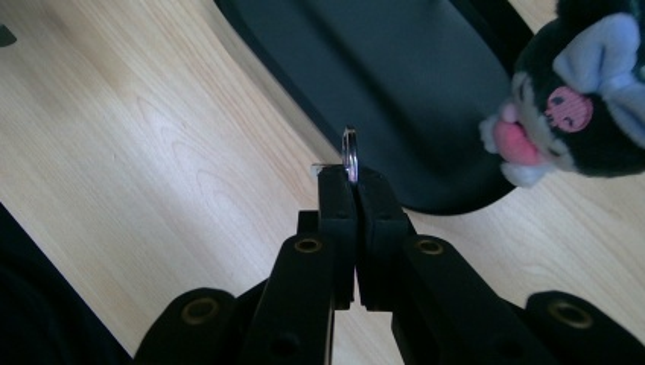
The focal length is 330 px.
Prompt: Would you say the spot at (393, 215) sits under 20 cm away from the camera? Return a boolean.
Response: true

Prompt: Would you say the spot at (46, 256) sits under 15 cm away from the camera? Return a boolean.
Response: false

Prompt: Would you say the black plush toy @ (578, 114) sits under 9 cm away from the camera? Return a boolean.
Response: false

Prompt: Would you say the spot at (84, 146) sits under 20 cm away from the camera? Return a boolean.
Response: false

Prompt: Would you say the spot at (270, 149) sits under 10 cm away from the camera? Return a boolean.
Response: false

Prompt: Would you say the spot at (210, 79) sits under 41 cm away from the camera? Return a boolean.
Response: true

